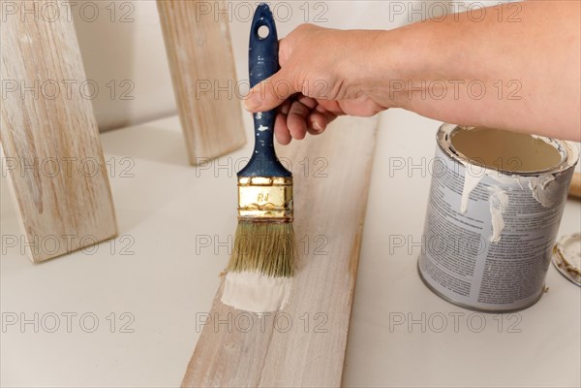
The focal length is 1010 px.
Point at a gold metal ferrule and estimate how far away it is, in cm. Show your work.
Location: (265, 199)
Endpoints: (238, 198), (291, 200)
Span in pixels = √((291 - 238)² + (200 - 198)²) = 53 px
Real span ≈ 4.6 cm
Depth = focal length · real span / span in pixels = 1010 · 4.6 / 53 = 87.7 cm
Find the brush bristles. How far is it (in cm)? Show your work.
Location: (263, 248)
Endpoints: (234, 248), (293, 249)
Span in pixels = √((293 - 234)² + (249 - 248)²) = 59 px
Real span ≈ 5.0 cm
Depth = focal length · real span / span in pixels = 1010 · 5.0 / 59 = 85.6 cm
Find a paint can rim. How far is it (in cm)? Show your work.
Location: (556, 144)
Endpoints: (436, 142), (577, 161)
Span in pixels = √((577 - 436)² + (161 - 142)²) = 142 px
Real span ≈ 11.6 cm
Depth = focal length · real span / span in pixels = 1010 · 11.6 / 142 = 82.5 cm
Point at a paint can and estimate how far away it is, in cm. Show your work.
Location: (493, 215)
Endpoints: (472, 308), (512, 132)
Span in pixels = √((512 - 472)² + (308 - 132)²) = 180 px
Real span ≈ 14.7 cm
Depth = focal length · real span / span in pixels = 1010 · 14.7 / 180 = 82.5 cm
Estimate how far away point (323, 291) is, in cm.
83.6
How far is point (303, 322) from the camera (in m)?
0.804
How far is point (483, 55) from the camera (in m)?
0.720
